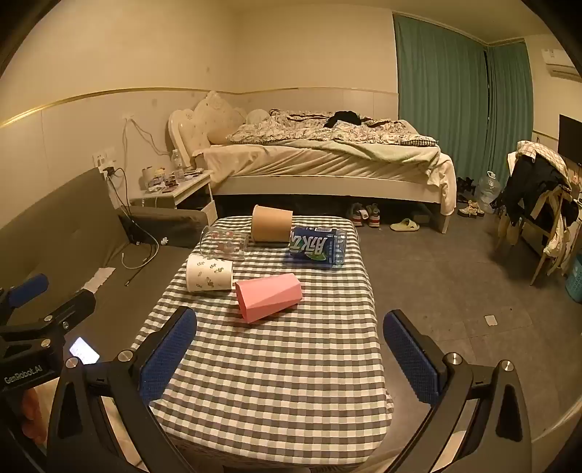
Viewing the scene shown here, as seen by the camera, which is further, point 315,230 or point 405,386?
point 405,386

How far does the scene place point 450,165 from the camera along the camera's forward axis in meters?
1.23

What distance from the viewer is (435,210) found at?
5.146 ft

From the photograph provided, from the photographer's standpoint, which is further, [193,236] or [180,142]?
[180,142]

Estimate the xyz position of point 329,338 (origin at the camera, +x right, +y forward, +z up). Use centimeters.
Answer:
(5.7, 30.9, -14.0)

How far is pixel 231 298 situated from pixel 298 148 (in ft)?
4.27

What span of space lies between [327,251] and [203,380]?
31.3 centimetres

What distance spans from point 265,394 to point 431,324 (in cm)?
93.6

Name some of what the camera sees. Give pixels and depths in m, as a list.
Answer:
- pink cup [268,297]: 0.323 m
- bench [276,375]: 0.262 m

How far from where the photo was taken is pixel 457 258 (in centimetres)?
123.0

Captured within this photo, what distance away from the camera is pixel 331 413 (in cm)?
21.0

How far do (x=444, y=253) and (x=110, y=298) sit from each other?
74.08 inches

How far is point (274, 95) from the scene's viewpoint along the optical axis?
245.6cm

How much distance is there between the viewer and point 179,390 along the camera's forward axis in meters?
0.23

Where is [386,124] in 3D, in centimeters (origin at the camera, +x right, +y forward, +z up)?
(93.8, 182.7, 117.7)

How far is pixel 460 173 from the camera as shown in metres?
2.52

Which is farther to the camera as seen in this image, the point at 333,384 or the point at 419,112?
the point at 419,112

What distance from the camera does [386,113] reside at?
7.740 feet
